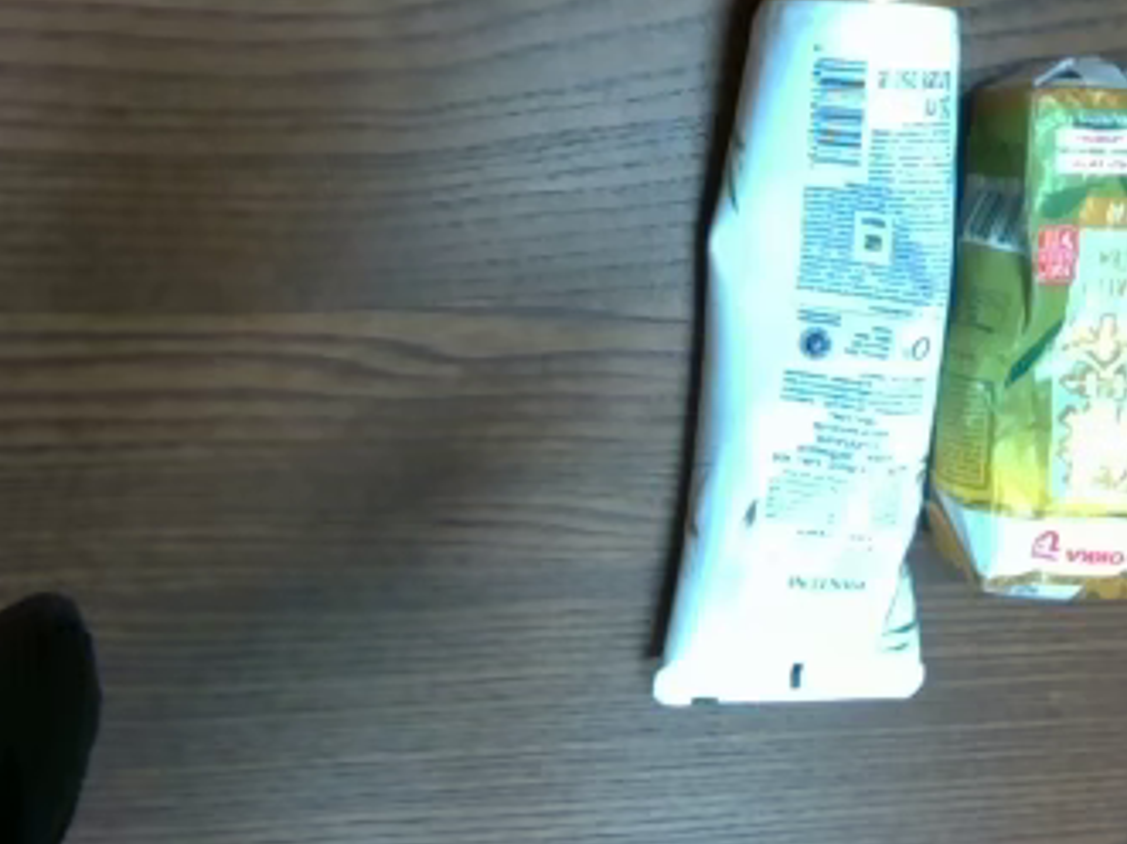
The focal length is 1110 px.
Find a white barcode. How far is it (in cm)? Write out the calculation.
Position in the image: (835, 107)
Edges: (835, 165), (840, 60)
Apparent size = sqrt((840 - 835)^2 + (165 - 60)^2) = 105 px
True size ≈ 2.5 cm
Distance = focal length * true size / apparent size = 1110 * 2.5 / 105 = 26.4 cm
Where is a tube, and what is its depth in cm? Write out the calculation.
Position in the image: (791, 627)
Edges: (711, 293), (945, 310)
Apparent size = sqrt((945 - 711)^2 + (310 - 293)^2) = 235 px
True size ≈ 5.8 cm
Distance = focal length * true size / apparent size = 1110 * 5.8 / 235 = 27.4 cm
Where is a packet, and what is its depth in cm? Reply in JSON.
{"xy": [1077, 335], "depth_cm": 26.0}
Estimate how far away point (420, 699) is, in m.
0.29
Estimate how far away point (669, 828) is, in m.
0.31
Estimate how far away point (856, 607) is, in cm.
28.7
